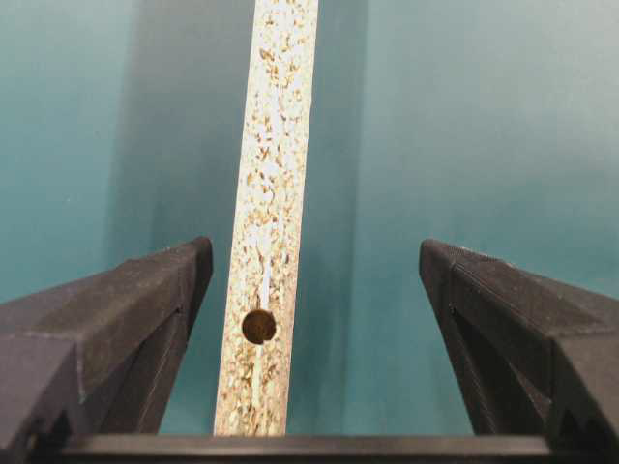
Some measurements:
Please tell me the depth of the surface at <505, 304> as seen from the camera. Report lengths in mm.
Estimated at 101 millimetres.
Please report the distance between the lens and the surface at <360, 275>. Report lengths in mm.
The surface at <360, 275> sits about 196 millimetres away.
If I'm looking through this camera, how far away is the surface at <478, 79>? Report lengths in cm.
It's roughly 21 centimetres from the lens.
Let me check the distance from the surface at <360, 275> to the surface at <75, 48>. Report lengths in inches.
5 inches or so.
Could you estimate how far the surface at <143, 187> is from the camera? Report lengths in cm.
Close to 19 centimetres.
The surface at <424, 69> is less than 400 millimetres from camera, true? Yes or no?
Yes.
